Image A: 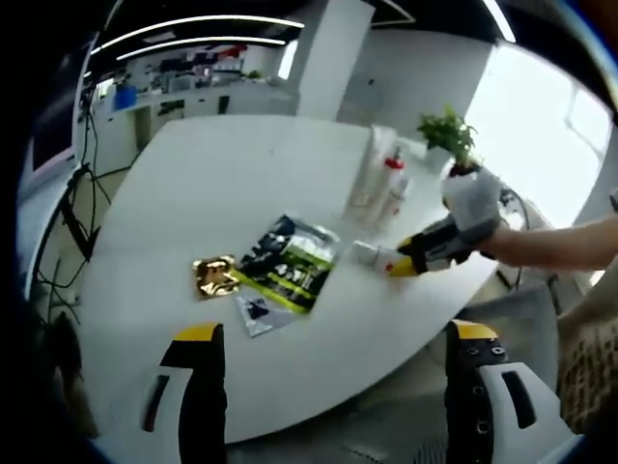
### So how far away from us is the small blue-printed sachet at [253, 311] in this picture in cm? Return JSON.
{"answer_cm": 21.5}

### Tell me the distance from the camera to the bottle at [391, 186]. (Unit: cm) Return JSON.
{"answer_cm": 36.5}

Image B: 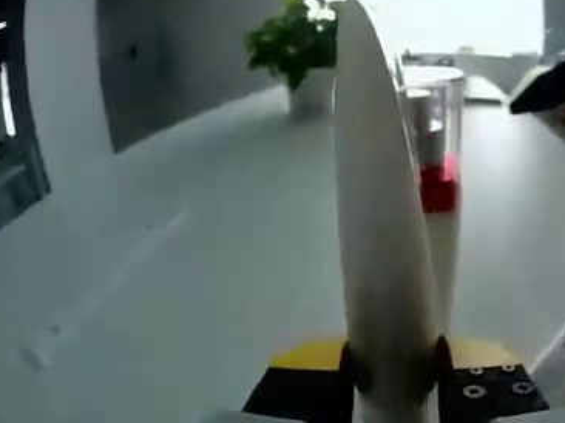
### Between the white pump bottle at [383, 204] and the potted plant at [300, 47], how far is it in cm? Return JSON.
{"answer_cm": 81.2}

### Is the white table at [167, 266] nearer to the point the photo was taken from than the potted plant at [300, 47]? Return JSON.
{"answer": true}

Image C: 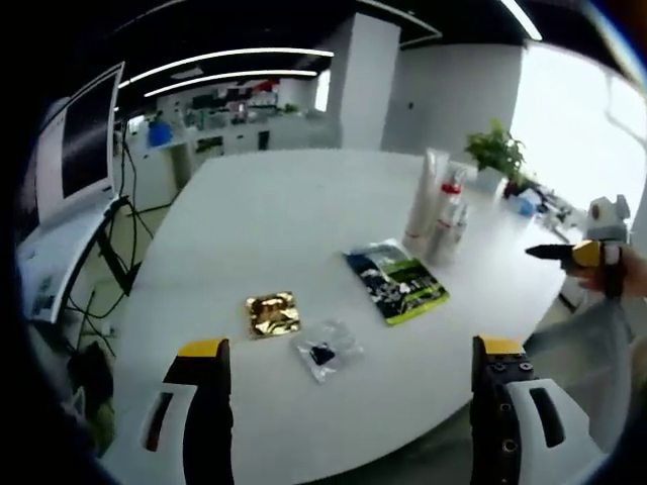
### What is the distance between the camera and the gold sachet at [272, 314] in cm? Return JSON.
{"answer_cm": 24.3}

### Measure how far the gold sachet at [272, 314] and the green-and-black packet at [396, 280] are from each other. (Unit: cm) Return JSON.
{"answer_cm": 18.3}

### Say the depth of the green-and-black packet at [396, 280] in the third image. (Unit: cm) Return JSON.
{"answer_cm": 31.2}

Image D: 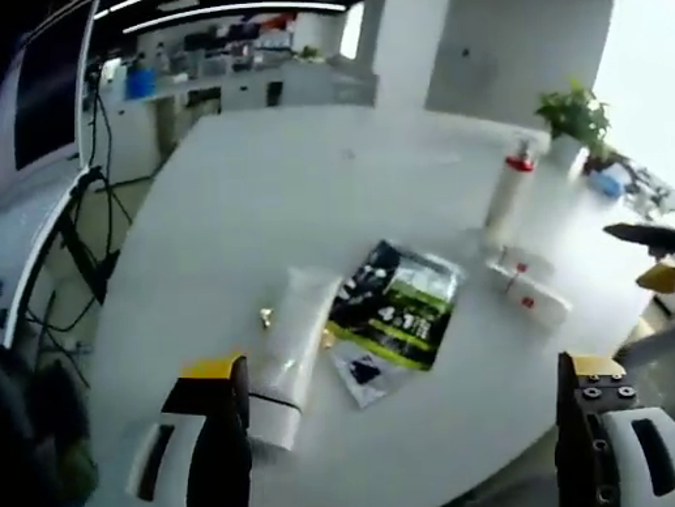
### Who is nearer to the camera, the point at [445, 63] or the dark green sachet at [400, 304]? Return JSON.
{"answer": "dark green sachet at [400, 304]"}

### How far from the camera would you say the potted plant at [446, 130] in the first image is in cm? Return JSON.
{"answer_cm": 83.5}

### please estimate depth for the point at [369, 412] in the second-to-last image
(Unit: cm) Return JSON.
{"answer_cm": 16.1}

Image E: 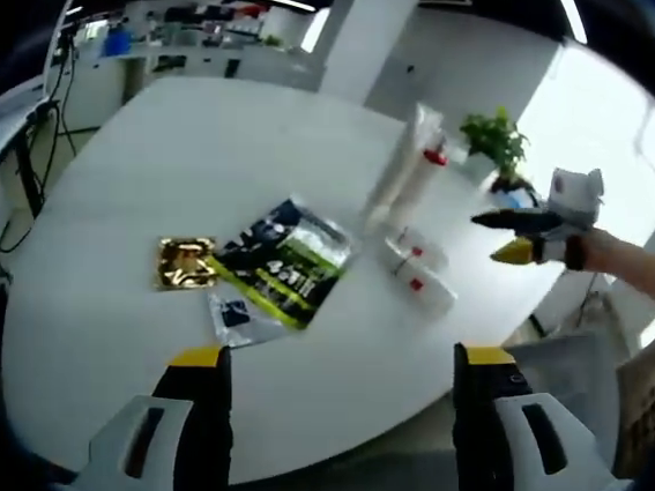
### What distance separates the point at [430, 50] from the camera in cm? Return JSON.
{"answer_cm": 215.9}

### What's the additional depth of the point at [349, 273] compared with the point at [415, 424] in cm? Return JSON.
{"answer_cm": 10.7}

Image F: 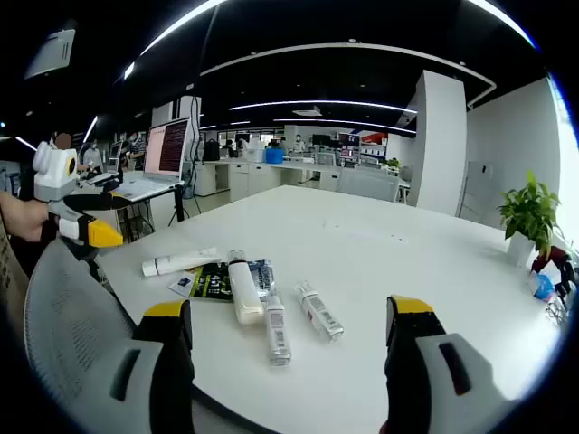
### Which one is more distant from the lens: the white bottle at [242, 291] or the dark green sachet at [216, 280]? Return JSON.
{"answer": "dark green sachet"}

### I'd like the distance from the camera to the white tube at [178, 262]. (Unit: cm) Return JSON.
{"answer_cm": 34.6}

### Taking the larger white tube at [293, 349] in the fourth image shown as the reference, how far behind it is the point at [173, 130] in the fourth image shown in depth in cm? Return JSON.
{"answer_cm": 239.3}

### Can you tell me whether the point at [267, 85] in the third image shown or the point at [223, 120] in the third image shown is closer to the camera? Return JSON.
{"answer": "point at [223, 120] in the third image shown"}

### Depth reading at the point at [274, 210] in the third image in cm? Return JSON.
{"answer_cm": 45.0}

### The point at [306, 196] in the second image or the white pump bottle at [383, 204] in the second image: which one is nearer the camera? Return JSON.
{"answer": "white pump bottle at [383, 204] in the second image"}

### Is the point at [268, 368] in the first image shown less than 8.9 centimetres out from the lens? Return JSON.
{"answer": false}

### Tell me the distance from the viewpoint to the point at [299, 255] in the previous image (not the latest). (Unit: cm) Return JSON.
{"answer_cm": 26.3}

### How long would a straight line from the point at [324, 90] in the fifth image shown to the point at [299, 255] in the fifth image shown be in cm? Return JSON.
{"answer_cm": 277.0}

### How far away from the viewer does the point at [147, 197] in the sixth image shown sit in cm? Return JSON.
{"answer_cm": 46.9}

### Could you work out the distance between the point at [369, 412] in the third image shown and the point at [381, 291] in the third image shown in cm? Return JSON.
{"answer_cm": 16.5}

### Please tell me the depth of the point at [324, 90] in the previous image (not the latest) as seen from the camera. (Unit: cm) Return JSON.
{"answer_cm": 239.4}

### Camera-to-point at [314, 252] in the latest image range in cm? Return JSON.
{"answer_cm": 46.6}

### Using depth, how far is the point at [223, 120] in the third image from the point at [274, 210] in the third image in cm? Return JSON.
{"answer_cm": 312.1}

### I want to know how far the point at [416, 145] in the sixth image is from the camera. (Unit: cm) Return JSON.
{"answer_cm": 232.1}

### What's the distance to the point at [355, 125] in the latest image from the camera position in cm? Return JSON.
{"answer_cm": 488.4}

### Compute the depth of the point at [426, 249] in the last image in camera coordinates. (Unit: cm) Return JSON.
{"answer_cm": 47.9}

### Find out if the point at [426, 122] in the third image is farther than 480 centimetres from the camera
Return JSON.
{"answer": false}

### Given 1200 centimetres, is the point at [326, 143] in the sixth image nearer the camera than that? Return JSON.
{"answer": true}

